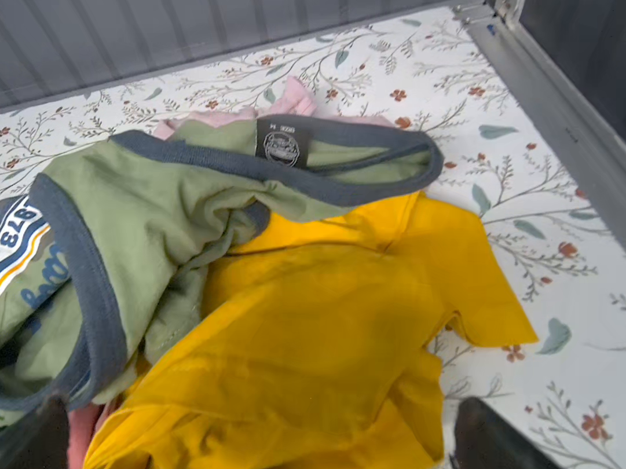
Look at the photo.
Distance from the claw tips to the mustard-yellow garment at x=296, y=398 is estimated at 8.2 centimeters.
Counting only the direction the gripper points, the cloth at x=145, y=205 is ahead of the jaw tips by 11.7 centimeters.
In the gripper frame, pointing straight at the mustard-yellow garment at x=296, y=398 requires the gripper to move down.
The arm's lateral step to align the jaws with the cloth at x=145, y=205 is 5.8 centimeters left.
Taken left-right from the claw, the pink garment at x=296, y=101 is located 3.6 centimeters right.
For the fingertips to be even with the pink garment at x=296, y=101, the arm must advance 30.8 centimeters.
